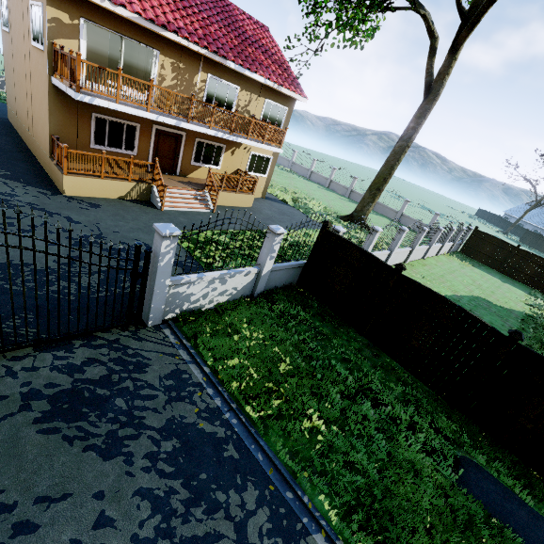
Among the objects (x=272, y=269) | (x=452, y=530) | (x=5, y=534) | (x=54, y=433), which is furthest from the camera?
(x=272, y=269)

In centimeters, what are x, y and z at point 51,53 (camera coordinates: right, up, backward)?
(-799, 788, -1109)

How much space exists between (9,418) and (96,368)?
4.66ft

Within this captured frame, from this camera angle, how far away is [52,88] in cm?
1160

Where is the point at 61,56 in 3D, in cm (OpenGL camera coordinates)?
(-725, 737, -1056)

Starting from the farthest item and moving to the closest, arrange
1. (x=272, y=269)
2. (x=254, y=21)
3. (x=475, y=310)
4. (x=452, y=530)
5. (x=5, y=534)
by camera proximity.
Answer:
1. (x=254, y=21)
2. (x=475, y=310)
3. (x=272, y=269)
4. (x=452, y=530)
5. (x=5, y=534)

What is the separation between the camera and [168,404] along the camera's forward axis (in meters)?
5.55

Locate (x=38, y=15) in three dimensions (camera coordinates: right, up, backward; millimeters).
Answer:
(-8650, 9448, -11387)

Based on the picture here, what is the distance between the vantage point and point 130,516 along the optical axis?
3.93 m

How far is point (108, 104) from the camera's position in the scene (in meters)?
10.5

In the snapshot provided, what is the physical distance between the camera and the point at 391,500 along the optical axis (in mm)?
5230

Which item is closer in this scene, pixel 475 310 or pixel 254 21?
pixel 475 310

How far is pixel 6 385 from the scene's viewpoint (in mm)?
4878

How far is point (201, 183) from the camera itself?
1703 cm

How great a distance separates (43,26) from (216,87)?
7123 mm

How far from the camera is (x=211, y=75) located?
1522cm

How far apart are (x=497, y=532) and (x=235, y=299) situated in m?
7.49

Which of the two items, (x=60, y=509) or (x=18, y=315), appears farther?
(x=18, y=315)

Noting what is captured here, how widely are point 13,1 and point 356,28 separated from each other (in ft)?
52.6

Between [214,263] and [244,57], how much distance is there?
1183 centimetres

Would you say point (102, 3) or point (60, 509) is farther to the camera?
point (102, 3)

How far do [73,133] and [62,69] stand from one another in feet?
8.65

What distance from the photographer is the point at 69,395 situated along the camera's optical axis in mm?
5074
